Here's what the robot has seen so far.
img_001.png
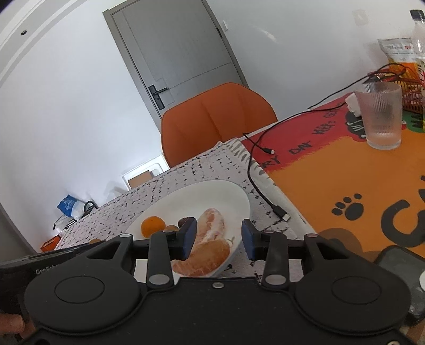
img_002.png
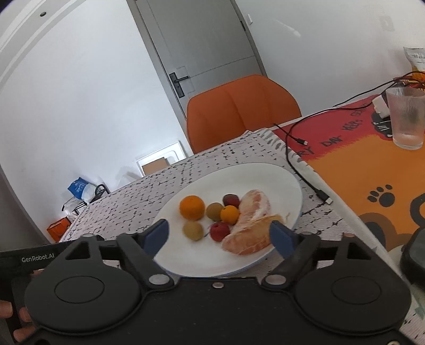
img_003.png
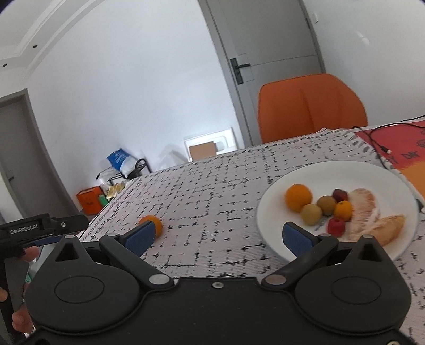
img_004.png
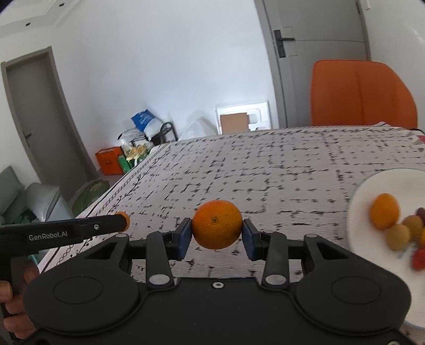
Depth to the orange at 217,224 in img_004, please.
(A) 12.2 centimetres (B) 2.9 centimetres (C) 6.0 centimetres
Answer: A
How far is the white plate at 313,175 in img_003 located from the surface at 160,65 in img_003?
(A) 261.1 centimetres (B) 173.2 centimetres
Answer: B
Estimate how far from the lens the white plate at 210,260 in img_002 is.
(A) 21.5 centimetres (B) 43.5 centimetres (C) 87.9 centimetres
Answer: A
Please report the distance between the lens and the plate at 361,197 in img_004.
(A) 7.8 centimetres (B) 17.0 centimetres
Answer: B
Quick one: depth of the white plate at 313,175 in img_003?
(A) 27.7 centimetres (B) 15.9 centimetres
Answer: A
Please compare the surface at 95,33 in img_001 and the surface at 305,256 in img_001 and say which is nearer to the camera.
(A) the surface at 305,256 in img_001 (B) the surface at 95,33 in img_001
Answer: A
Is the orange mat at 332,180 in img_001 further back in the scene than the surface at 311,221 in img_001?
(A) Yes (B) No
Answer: A
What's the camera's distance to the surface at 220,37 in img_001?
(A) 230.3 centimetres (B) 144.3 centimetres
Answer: B
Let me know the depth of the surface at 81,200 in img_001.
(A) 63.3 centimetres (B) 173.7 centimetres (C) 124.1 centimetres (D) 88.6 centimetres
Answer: B
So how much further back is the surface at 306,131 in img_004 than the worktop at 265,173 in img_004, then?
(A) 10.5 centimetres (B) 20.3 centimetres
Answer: A
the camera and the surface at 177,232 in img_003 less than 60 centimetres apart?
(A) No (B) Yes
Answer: B
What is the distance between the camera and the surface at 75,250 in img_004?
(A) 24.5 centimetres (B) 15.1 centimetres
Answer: A
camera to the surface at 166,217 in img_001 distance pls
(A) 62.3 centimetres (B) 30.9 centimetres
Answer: B
